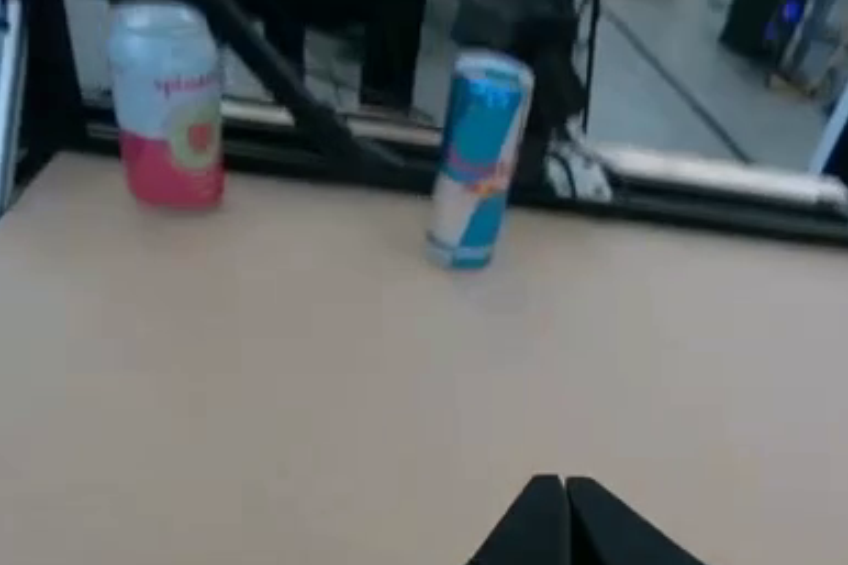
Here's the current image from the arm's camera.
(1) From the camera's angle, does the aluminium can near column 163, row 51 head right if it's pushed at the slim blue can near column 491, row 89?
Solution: yes
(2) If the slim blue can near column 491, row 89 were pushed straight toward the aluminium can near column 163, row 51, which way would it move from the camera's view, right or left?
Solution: left
